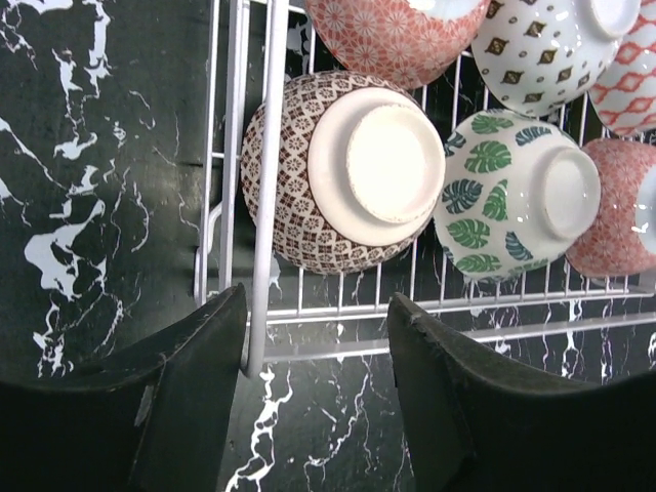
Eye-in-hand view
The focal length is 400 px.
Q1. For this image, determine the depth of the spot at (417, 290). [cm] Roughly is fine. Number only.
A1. 32

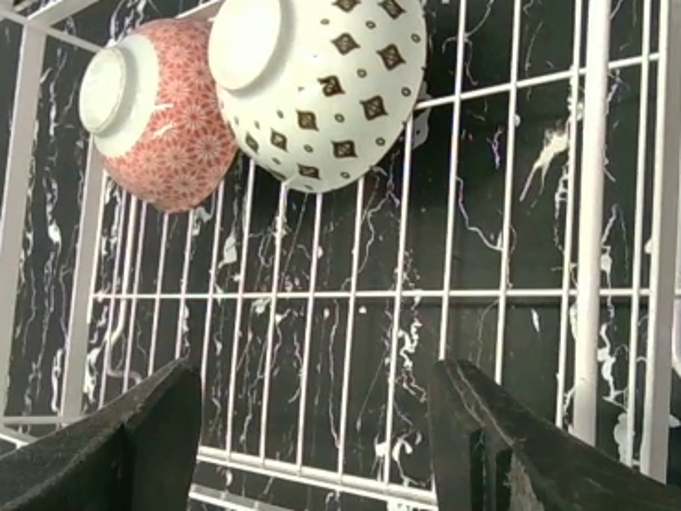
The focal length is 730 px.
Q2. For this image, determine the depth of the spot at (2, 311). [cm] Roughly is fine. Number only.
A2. 45

